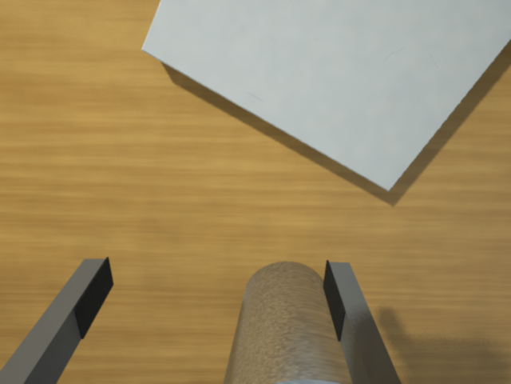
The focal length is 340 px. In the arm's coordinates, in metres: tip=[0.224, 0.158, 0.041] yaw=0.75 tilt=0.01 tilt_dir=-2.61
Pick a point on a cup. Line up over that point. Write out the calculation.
Cup: pixel (286, 331)
Spot straight below the gripper: (235, 166)
Gap right in the picture ~ 0.029 m
Gap up in the picture ~ -0.061 m
Picture right, in the arm's axes = (cos(yaw), sin(yaw)) = (cos(0.75), sin(0.75)) = (0.732, 0.682)
Picture up, in the arm's axes = (-sin(yaw), cos(yaw)) = (-0.682, 0.732)
Move = gap right * picture right + gap up * picture up = 0.029 * (0.732, 0.682) + (-0.061) * (-0.682, 0.732) = (0.063, -0.025) m
New position = tip + move = (0.224, 0.158) + (0.063, -0.025) = (0.287, 0.133) m
Distance to move = sqrt(0.063**2 + (-0.025)**2) = 0.068 m
Lined up already (within 0.02 m)? 0.068 >= 0.02, so no
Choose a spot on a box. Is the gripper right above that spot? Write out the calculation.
Box: pixel (338, 67)
Spot straight below the gripper: (235, 166)
Gap right in the picture ~ 0.051 m
Gap up in the picture ~ 0.061 m
Picture right, in the arm's axes = (cos(yaw), sin(yaw)) = (cos(0.75), sin(0.75)) = (0.732, 0.682)
Picture up, in the arm's axes = (-sin(yaw), cos(yaw)) = (-0.682, 0.732)
Move = gap right * picture right + gap up * picture up = 0.051 * (0.732, 0.682) + 0.061 * (-0.682, 0.732) = (-0.004, 0.079) m
New position = tip + move = (0.224, 0.158) + (-0.004, 0.079) = (0.220, 0.237) m
Distance to move = sqrt((-0.004)**2 + 0.079**2) = 0.079 m
Lined up (within 0.02 m)? 0.079 >= 0.02, so no
